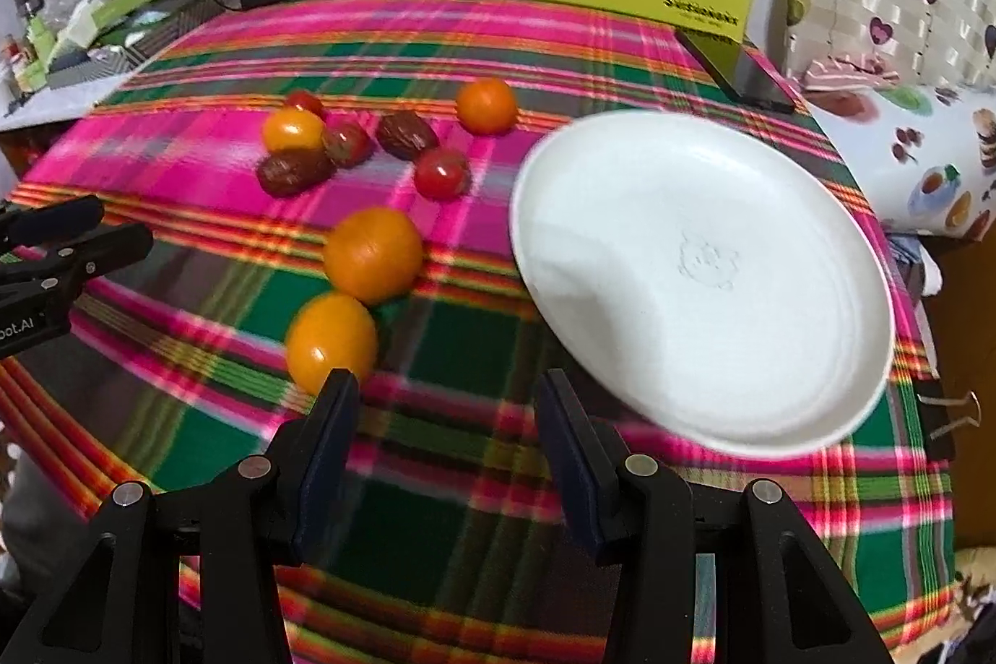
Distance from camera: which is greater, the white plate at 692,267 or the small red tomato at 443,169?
The small red tomato, it's more distant.
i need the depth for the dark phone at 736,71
I'd estimate 31 centimetres.
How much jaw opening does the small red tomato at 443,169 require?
It measures about 3 centimetres.
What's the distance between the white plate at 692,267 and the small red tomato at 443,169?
My estimate is 12 centimetres.
